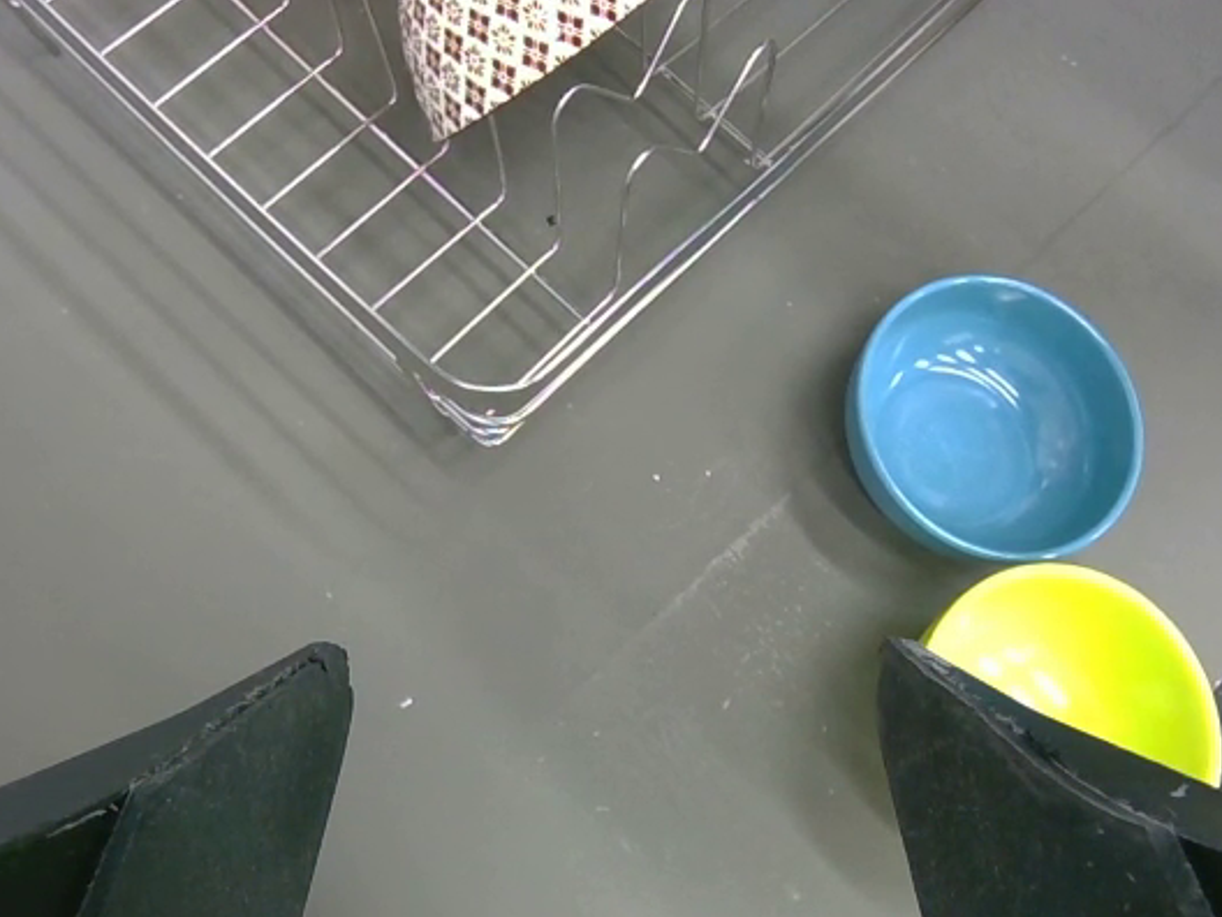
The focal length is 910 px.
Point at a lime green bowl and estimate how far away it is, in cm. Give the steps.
Pixel: (1061, 637)
Edge pixels: (965, 594), (1216, 708)
Span in the image = sqrt((1216 - 965)^2 + (708 - 594)^2) = 276 px
Physical span: about 9.6 cm
Depth = focal length * physical span / span in the image = 910 * 9.6 / 276 = 31.7 cm
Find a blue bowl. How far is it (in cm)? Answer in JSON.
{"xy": [994, 408], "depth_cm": 38.0}
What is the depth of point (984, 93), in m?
0.43
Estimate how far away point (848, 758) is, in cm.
34.6
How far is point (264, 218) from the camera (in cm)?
35.1
